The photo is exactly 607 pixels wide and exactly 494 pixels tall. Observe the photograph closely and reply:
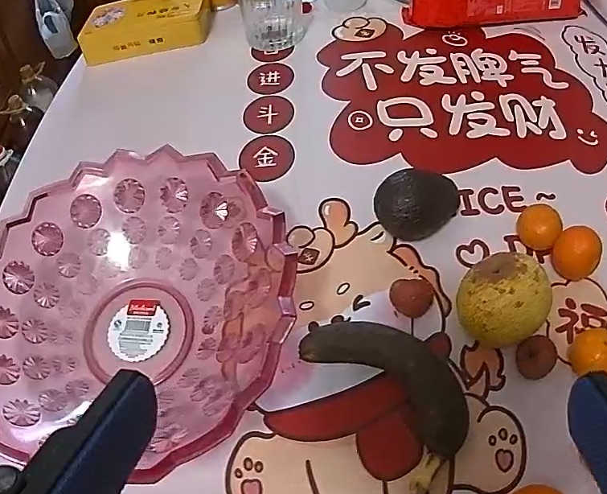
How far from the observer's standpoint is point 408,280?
355mm

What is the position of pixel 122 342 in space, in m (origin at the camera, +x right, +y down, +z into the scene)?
(-0.145, 0.076, 0.372)

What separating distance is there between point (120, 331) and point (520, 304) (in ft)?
0.99

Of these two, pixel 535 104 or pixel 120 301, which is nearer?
pixel 120 301

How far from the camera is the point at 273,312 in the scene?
309mm

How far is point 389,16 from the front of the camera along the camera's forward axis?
628mm

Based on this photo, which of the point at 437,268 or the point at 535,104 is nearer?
the point at 437,268

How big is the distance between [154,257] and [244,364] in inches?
5.80

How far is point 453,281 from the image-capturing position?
1.253ft

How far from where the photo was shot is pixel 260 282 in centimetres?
34.2

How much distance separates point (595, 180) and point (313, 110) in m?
0.30

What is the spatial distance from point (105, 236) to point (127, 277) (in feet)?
0.14

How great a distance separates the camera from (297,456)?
315mm

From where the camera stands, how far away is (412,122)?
494 millimetres

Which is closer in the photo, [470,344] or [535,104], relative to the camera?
[470,344]

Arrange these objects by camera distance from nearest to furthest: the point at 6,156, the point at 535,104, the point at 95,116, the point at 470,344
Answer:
the point at 470,344 → the point at 535,104 → the point at 95,116 → the point at 6,156

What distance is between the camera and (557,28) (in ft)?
1.97

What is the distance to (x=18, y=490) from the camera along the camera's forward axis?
0.226ft

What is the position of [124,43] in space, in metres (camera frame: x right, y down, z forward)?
(-0.251, -0.274, 0.606)

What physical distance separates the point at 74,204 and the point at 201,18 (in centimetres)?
34.5

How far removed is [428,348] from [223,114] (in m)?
0.34

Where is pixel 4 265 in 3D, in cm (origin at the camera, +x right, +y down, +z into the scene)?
(-25.5, 1.7, 36.5)

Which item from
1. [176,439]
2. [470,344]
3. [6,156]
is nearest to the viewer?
[176,439]
